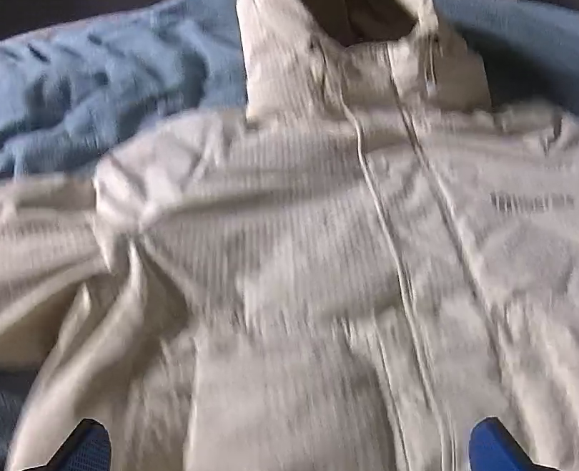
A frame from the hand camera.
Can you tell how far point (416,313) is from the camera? 10.5 inches
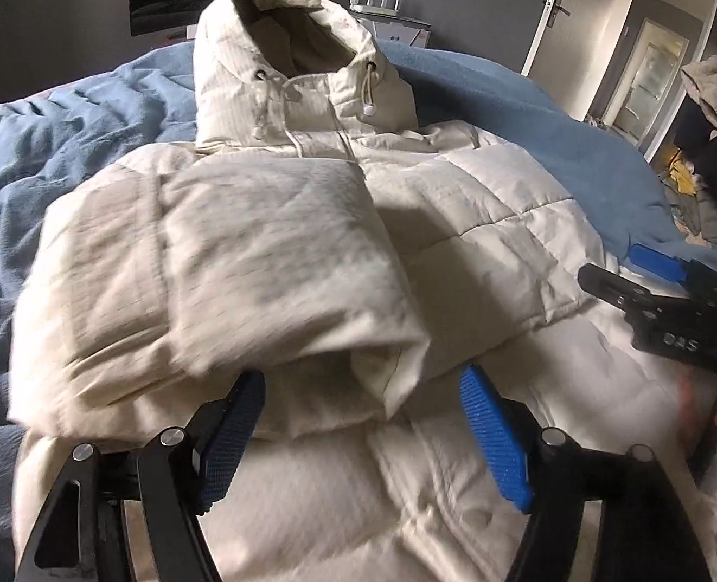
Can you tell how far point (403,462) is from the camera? 5.8 inches
